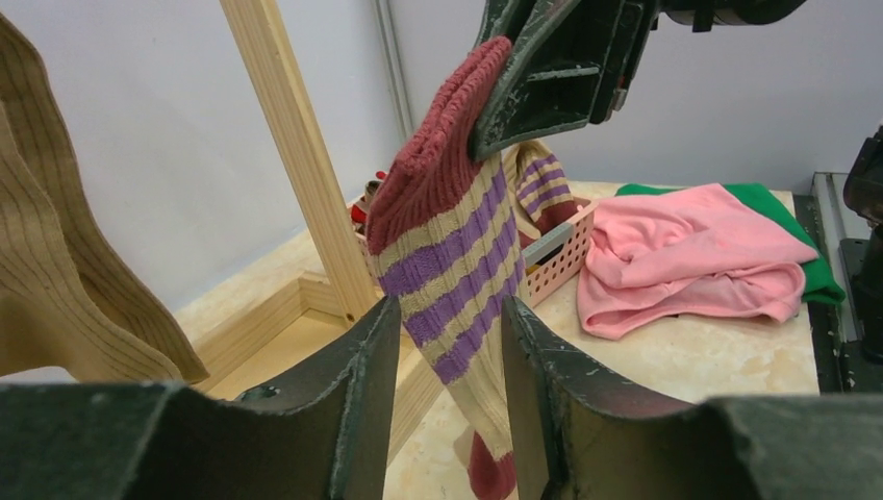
<question>Are the gripper and the striped sock near [443, 233] aligned to within 1.3 in?</question>
<answer>yep</answer>
<question>Depth estimate for the striped sock near [443, 233], please. Measure in inches.</question>
<answer>approximately 6 in</answer>
